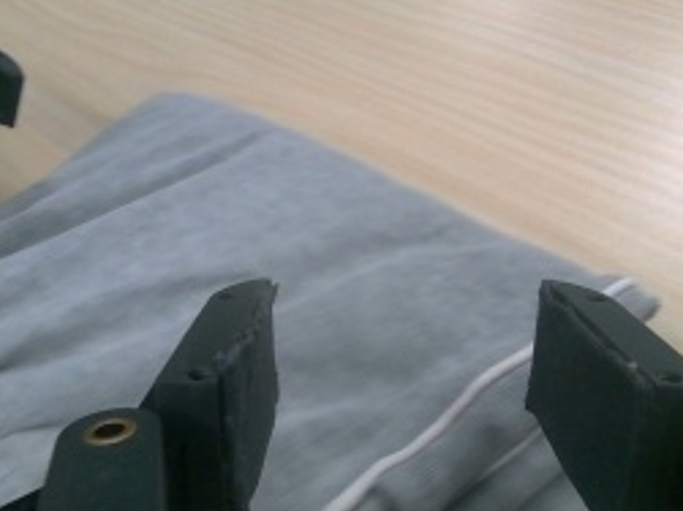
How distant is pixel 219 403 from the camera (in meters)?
0.070

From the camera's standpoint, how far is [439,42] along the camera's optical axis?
0.288 meters

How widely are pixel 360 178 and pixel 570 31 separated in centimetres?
14.0

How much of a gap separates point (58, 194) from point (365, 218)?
125 mm

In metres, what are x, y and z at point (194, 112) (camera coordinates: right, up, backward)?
(-0.065, 0.063, -0.265)

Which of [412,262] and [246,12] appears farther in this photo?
[246,12]

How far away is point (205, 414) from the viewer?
70 millimetres

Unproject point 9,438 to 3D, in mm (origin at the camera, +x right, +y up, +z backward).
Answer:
(-99, -55, -174)

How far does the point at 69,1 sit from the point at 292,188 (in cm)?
23.0

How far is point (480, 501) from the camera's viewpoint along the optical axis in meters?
0.141

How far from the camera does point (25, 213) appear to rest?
9.18 inches

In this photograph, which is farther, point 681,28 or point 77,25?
point 77,25

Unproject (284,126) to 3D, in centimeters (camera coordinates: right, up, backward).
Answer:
(-2.5, 5.5, -25.8)

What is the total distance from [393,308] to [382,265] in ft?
0.064

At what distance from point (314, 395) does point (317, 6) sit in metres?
0.230

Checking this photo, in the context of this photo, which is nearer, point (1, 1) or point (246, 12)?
point (246, 12)

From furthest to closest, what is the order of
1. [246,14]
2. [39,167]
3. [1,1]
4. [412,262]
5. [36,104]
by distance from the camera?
[1,1], [246,14], [36,104], [39,167], [412,262]

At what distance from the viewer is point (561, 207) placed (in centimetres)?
21.2

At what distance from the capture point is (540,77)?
262 millimetres

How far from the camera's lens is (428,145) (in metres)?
0.242

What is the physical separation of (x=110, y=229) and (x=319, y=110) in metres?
0.103

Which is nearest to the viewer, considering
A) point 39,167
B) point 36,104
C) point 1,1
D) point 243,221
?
point 243,221

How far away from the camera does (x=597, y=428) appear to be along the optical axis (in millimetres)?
79
